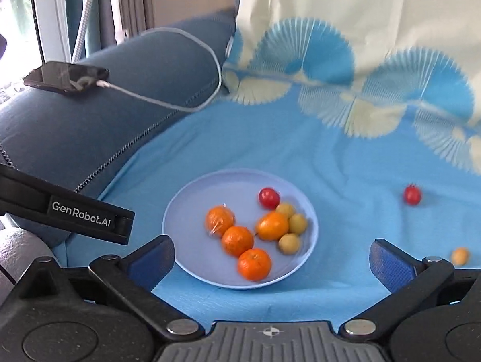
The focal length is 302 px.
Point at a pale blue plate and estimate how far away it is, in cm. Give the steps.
Position in the image: (191, 205)
Edges: (162, 229), (319, 229)
Apparent size = 319 − 162 = 157 px
Physical size ≈ 19.7 cm
Depth = focal length × physical size ÷ apparent size = 302 × 19.7 ÷ 157 = 37.9 cm
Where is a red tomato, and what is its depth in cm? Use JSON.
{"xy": [268, 198], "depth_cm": 40.6}
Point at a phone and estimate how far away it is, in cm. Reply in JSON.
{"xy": [67, 78], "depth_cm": 36.9}
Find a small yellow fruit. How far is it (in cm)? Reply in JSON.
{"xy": [460, 255], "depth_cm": 34.1}
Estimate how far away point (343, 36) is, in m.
0.64
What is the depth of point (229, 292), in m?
0.30
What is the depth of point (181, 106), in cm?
58.0
